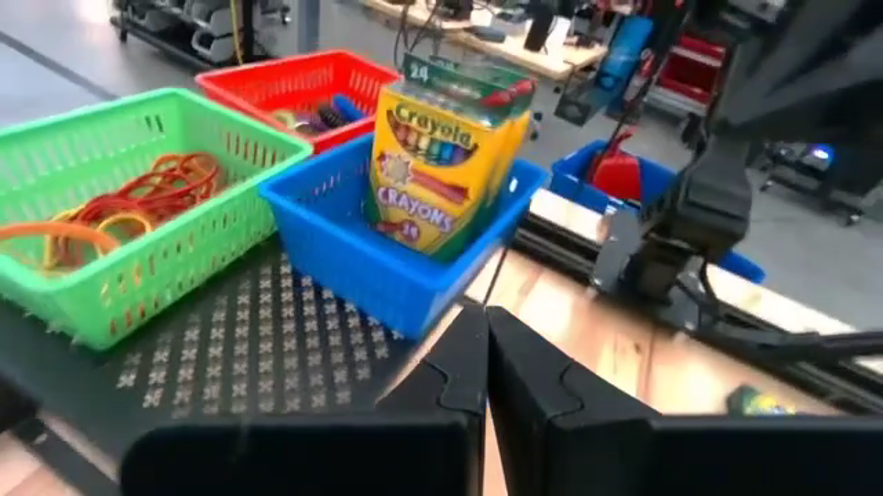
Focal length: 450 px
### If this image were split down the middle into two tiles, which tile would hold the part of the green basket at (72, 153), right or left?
Left.

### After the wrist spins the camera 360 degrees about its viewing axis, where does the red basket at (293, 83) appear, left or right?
Left.

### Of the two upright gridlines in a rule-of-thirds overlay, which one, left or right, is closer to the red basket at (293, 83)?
Left.

